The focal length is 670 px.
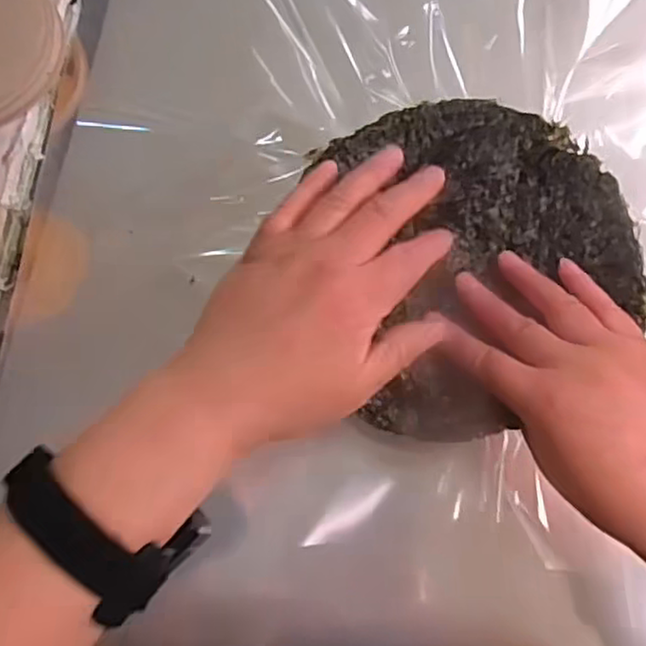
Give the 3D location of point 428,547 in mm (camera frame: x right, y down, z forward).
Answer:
(72, 151, 480)

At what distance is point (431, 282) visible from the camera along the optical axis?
37.5 cm

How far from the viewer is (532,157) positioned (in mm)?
386

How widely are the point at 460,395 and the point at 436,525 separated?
0.537 ft

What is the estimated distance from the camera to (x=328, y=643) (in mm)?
470

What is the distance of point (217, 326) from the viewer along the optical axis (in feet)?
1.01

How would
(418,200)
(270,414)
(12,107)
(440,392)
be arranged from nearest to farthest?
(270,414) < (418,200) < (440,392) < (12,107)

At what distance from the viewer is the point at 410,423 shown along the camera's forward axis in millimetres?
361

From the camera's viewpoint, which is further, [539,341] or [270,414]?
[539,341]

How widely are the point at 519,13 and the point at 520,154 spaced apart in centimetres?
11.0

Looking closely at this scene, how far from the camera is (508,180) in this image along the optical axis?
38.2 centimetres

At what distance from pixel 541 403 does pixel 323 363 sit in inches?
4.24

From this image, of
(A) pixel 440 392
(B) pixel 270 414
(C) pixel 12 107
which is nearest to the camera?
(B) pixel 270 414

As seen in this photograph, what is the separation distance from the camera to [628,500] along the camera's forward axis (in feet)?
1.01

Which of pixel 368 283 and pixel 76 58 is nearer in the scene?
pixel 368 283

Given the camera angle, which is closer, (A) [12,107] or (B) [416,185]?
(B) [416,185]

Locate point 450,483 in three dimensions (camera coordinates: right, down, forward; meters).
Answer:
(0.089, 0.110, 0.486)

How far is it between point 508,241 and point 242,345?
0.18 meters

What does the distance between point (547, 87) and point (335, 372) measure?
25.5cm

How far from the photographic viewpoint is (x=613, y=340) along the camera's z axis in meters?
0.34

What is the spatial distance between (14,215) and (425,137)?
0.29m

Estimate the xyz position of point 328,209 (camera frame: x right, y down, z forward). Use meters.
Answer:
(0.003, -0.055, 0.316)

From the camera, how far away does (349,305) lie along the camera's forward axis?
0.974 feet
